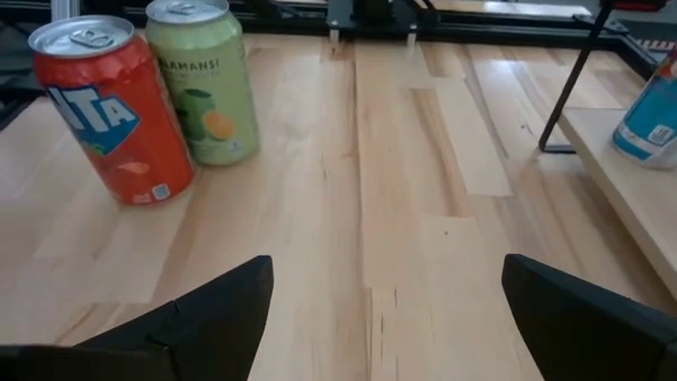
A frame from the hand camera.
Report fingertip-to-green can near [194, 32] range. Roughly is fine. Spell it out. Twenty-two centimetres
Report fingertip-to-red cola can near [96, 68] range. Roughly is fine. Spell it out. Twenty-one centimetres
